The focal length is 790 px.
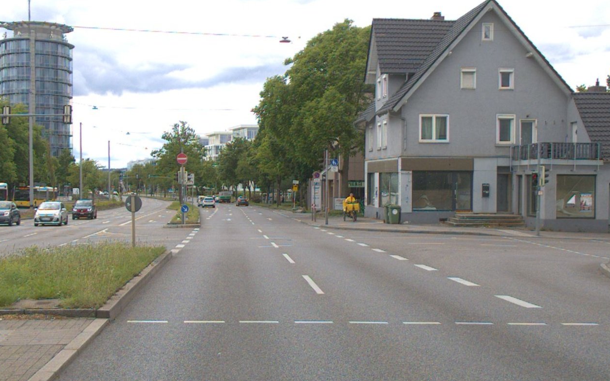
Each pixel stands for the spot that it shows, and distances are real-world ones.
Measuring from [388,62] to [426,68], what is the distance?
13.0 ft

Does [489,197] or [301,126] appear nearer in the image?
[489,197]

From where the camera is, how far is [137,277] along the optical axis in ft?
43.6

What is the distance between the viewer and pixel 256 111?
6354cm

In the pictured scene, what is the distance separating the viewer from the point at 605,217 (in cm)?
4117

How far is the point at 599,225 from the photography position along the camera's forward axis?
135ft

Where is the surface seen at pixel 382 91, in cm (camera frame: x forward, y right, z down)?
(4949, 483, -591)

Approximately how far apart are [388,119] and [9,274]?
38.3 meters

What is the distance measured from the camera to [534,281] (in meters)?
15.7

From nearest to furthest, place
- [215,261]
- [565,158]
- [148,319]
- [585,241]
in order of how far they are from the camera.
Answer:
[148,319], [215,261], [585,241], [565,158]

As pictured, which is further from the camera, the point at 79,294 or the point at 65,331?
the point at 79,294

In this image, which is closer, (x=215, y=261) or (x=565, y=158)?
(x=215, y=261)

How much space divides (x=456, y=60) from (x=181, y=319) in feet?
121

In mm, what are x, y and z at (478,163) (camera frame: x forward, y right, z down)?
(44743, 9679, -1462)

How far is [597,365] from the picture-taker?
7.64m

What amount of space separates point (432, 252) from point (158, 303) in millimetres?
13867

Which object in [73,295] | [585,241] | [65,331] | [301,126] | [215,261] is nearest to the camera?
[65,331]

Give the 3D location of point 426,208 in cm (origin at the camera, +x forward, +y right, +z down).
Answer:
(4463, 678, 93)

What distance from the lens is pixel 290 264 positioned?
1819cm

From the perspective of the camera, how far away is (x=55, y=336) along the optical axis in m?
8.25

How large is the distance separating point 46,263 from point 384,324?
20.9 feet

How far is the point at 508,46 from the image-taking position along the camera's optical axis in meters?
44.9

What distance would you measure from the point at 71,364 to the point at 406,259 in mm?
14552
